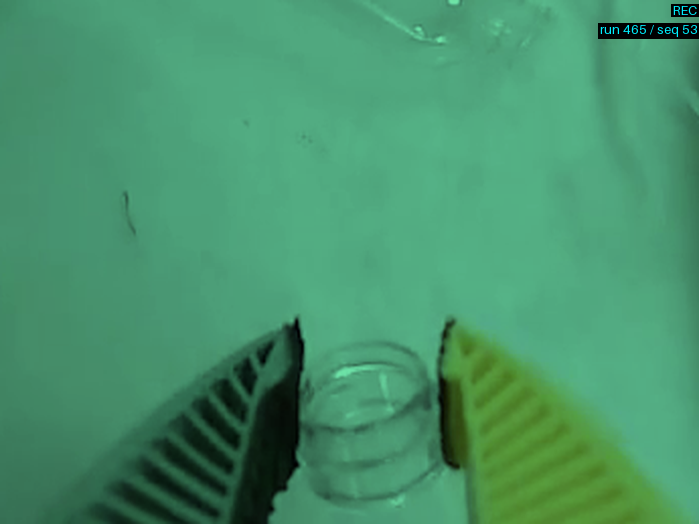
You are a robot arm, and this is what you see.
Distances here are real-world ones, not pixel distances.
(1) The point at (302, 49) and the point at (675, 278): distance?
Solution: 5.1 in
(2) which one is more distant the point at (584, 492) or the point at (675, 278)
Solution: the point at (675, 278)
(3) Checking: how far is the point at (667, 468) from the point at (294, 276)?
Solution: 5.0 in
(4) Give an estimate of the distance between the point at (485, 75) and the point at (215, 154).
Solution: 3.4 in
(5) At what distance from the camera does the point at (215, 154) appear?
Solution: 11.3 in
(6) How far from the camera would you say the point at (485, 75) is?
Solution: 10.5 in
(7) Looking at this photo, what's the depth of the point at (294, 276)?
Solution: 11.3 in
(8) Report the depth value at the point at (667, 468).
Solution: 10.7 in
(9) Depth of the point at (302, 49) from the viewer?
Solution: 10.9 in
